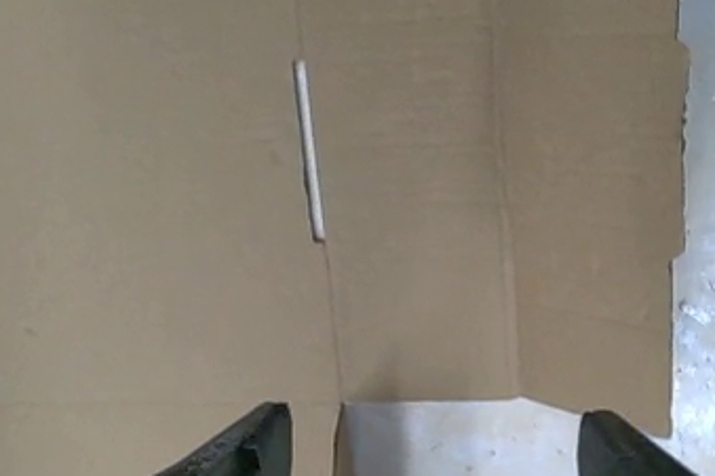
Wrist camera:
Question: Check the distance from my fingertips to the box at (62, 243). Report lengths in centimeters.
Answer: 20.3

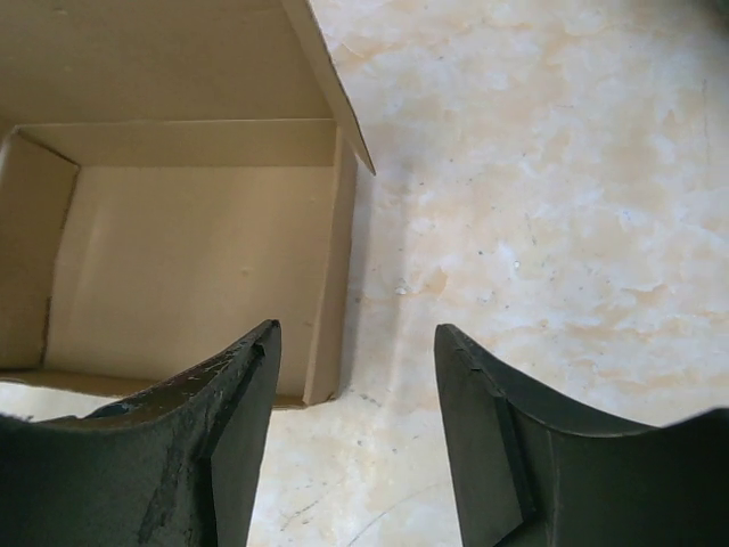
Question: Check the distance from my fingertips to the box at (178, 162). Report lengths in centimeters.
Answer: 28.9

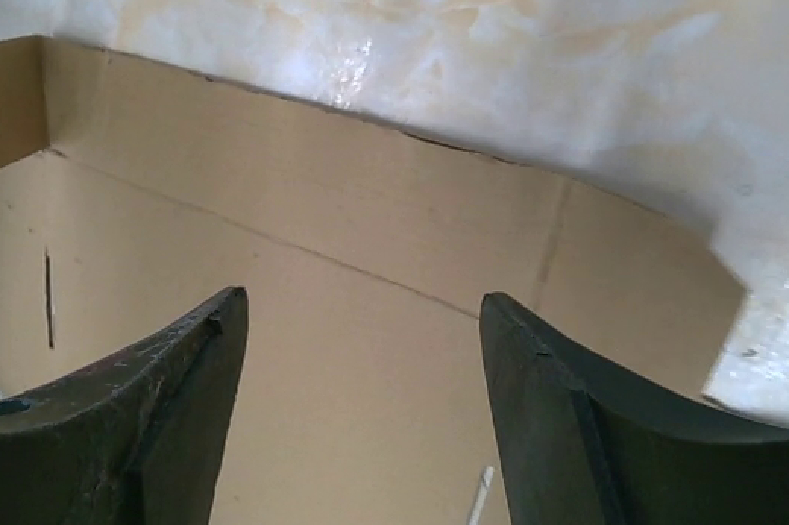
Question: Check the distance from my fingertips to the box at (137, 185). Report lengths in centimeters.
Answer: 17.5

